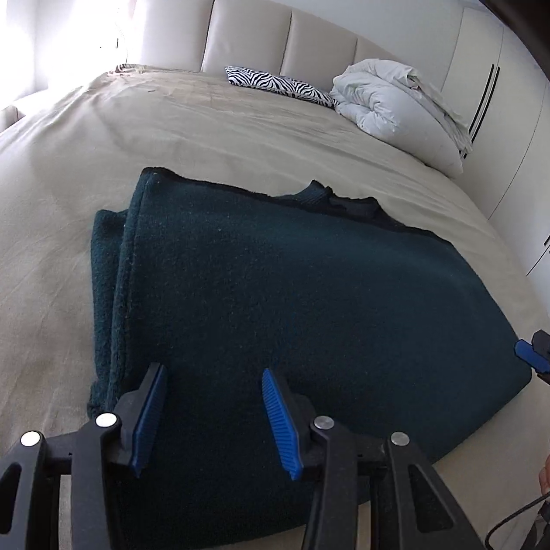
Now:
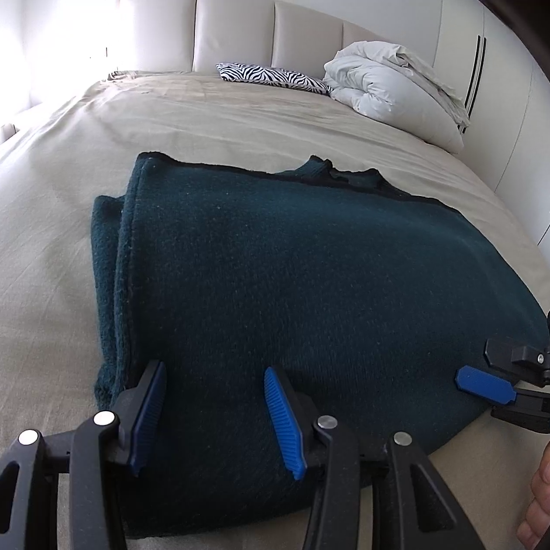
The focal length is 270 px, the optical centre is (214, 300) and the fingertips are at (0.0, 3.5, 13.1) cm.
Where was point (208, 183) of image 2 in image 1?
[210, 204]
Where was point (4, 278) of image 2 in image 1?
out of view
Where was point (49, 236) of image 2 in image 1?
[46, 247]
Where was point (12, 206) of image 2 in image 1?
[9, 209]
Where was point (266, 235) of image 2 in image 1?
[264, 260]
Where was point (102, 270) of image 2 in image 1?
[101, 286]
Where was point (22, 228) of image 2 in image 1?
[19, 235]
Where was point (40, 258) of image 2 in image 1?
[36, 270]
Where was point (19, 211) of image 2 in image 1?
[16, 216]
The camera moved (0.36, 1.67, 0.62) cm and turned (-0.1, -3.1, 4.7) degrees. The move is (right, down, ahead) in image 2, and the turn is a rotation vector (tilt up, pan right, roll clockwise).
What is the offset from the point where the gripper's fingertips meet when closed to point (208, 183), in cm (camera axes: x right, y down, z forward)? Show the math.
Match in image 1: (210, 204)
Lens distortion: too large to triangulate
Depth ≈ 20.4 cm
Right of the camera ≈ -0.4 cm
Down from the camera ≈ -9.4 cm
Offset = (right, down, depth) − fingertips = (-0.4, -9.4, 20.4) − (0.0, 3.5, 13.1) = (-0.4, -12.9, 7.3) cm
Between the fingers? no
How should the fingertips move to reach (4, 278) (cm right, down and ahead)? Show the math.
Match in image 1: out of view, so can't triangulate
Depth ≈ 13.6 cm
Right of the camera ≈ -13.8 cm
Down from the camera ≈ -1.4 cm
Offset = (right, down, depth) − fingertips = (-13.8, -1.4, 13.6) − (0.0, 3.5, 13.1) = (-13.8, -4.9, 0.5) cm
Between the fingers? no
